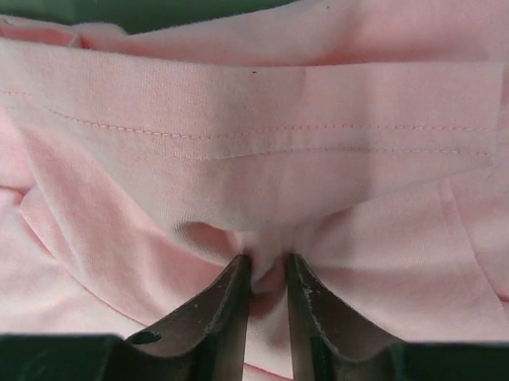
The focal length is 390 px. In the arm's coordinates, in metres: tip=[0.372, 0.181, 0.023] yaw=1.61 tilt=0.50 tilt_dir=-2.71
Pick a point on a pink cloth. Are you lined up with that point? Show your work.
Pink cloth: pixel (388, 126)
Where the gripper would land: (268, 262)
Error right in the image ≈ 0.038 m
Error up in the image ≈ 0.055 m
Image right, in the arm's axes = (cos(yaw), sin(yaw)) = (cos(1.61), sin(1.61)) = (-0.039, 0.999)
Image up, in the arm's axes = (-sin(yaw), cos(yaw)) = (-0.999, -0.039)
Move = error right × image right + error up × image up = 0.038 × (-0.039, 0.999) + 0.055 × (-0.999, -0.039) = (-0.056, 0.036) m
Goal = tip + move = (0.372, 0.181) + (-0.056, 0.036) = (0.316, 0.217) m
Length of the move = √((-0.056)² + 0.036²) = 0.067 m
Lined up (within 0.02 m)? 0.067 ≥ 0.02, so no
